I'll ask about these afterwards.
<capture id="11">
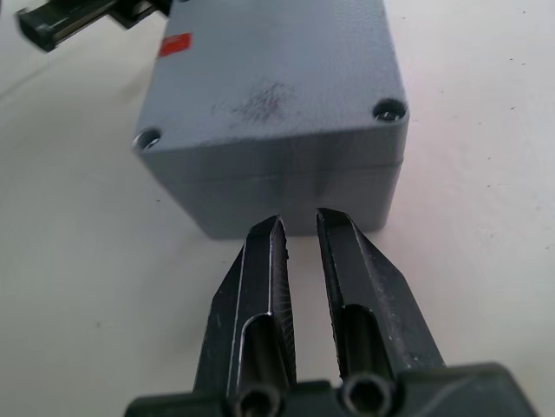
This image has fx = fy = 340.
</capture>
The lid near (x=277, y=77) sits 3.6 inches from the camera.
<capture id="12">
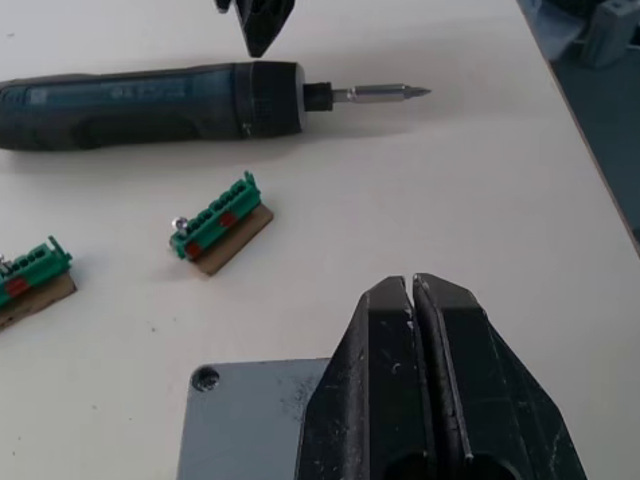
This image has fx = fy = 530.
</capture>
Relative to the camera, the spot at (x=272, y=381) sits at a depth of 5.7 inches.
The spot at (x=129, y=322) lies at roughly 9.0 inches from the camera.
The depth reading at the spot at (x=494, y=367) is 2.6 inches.
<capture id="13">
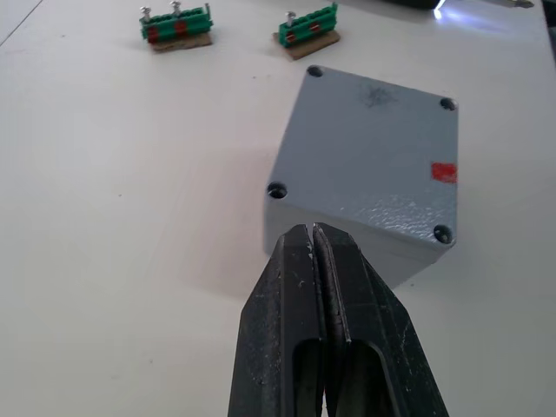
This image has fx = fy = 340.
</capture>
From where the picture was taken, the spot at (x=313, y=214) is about 4.7 inches away.
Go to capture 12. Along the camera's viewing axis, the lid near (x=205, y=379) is 5.9 inches out.
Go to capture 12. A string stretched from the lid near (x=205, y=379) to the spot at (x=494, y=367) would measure 4.1 inches.
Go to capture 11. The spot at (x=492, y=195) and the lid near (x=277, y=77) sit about 3.7 inches from each other.
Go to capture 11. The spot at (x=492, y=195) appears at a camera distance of 5.0 inches.
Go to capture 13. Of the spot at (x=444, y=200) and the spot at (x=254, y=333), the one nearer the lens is the spot at (x=254, y=333).
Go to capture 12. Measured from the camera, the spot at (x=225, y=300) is 9.0 inches away.
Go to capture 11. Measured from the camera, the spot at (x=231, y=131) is 3.4 inches away.
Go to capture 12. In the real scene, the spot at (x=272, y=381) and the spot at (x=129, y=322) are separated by 4.2 inches, point to point.
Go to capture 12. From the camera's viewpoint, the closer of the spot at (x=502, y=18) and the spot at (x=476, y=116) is the spot at (x=476, y=116).
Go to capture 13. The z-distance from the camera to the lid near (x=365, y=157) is 5.2 inches.
